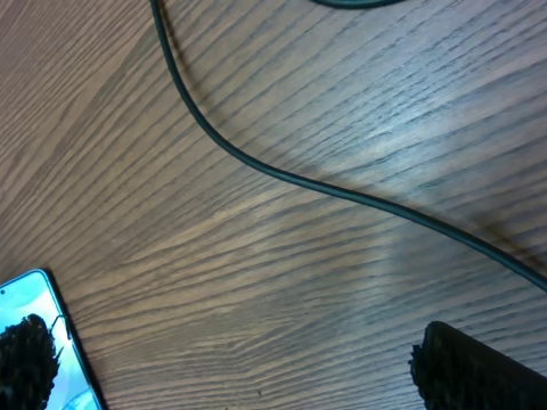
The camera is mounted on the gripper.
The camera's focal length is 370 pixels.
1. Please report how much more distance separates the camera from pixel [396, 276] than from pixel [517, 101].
2.7 cm
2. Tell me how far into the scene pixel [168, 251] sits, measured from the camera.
23.3 cm
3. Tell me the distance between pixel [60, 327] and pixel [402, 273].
25.6 cm
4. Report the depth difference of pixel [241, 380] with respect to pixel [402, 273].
4.5 cm
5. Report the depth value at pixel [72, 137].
25.6 cm
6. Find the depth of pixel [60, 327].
27.7 cm
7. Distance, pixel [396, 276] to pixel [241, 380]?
11.5 cm
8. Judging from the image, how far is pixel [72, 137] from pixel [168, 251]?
11.3 cm
